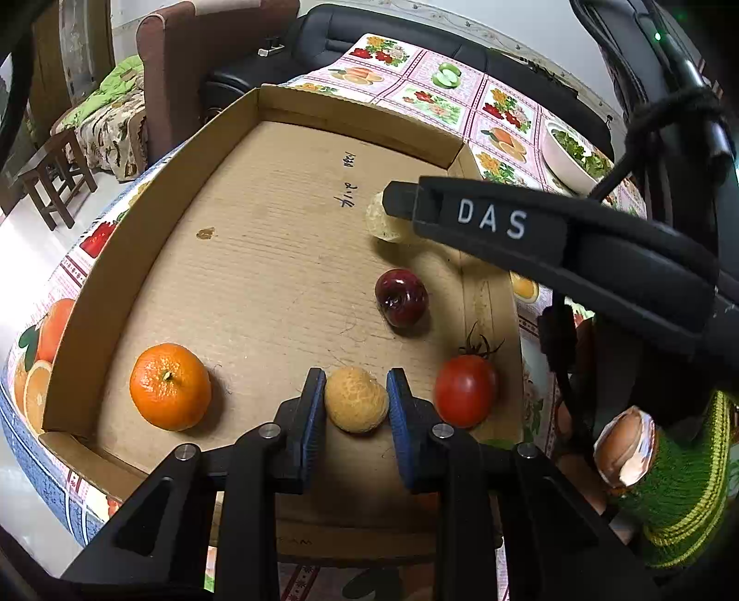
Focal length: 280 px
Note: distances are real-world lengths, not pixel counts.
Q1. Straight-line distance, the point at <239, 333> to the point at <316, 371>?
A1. Approx. 1.7 inches

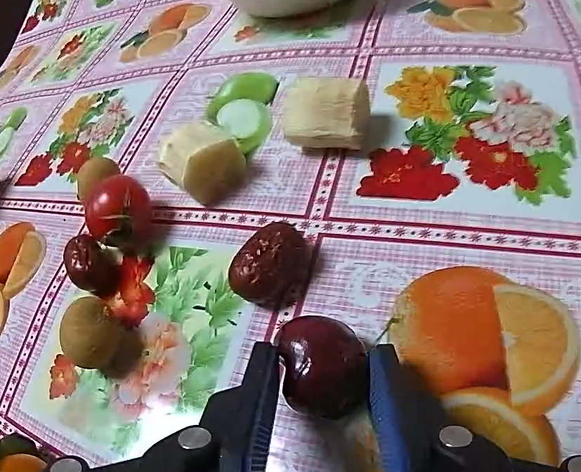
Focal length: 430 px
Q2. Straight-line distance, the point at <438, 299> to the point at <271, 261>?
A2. Approx. 2.3 inches

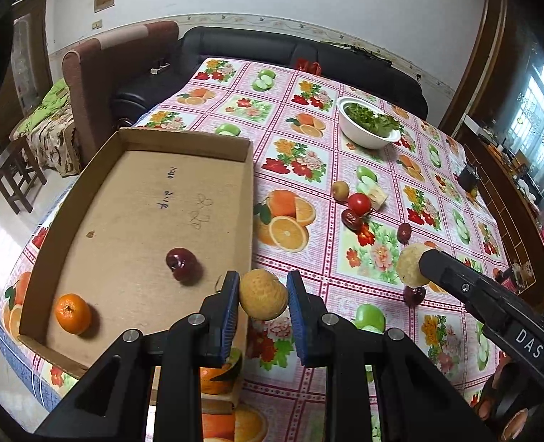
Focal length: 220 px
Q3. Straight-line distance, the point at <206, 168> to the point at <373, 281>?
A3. Approx. 9.9 inches

